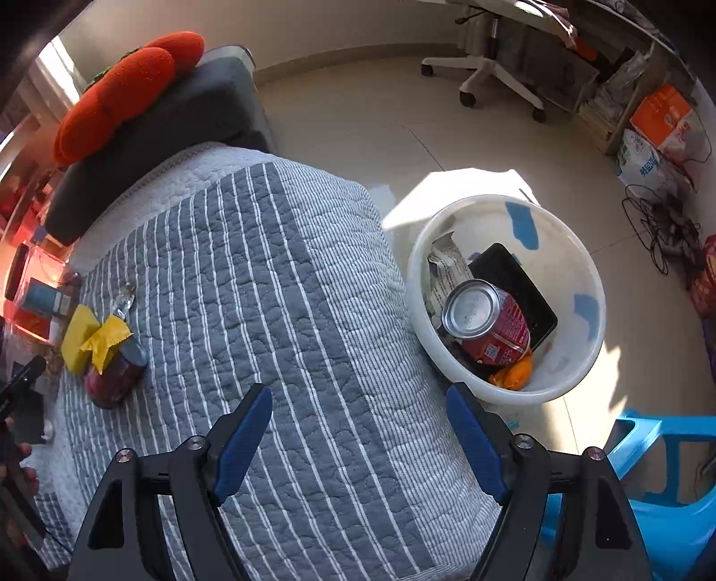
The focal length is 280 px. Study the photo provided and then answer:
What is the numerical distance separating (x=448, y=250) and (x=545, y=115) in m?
1.21

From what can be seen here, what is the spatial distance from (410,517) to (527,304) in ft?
0.86

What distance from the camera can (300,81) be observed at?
1.01 meters

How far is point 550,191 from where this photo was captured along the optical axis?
664 mm

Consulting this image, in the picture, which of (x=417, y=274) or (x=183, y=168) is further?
(x=183, y=168)

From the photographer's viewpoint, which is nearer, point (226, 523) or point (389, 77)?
point (226, 523)

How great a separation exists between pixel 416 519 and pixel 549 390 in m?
0.16

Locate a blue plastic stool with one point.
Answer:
(671, 487)

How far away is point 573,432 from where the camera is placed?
0.44m

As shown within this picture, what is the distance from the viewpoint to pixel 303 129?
0.83 metres

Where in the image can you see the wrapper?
(104, 340)

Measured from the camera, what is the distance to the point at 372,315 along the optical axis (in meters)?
0.26

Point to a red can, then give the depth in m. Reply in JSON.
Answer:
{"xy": [487, 320], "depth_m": 0.212}

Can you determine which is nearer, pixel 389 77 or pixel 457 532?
pixel 457 532

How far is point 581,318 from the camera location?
8.77 inches

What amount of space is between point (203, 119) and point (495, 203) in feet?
1.68

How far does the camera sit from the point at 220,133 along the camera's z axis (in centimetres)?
40.9

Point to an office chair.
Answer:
(487, 66)

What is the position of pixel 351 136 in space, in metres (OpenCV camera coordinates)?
(-0.029, -0.592, 0.791)

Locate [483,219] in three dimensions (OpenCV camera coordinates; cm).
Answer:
(13.5, -10.1, 26.7)

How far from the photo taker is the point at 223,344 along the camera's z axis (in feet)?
0.86

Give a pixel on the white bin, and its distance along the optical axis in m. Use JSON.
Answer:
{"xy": [577, 268], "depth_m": 0.227}
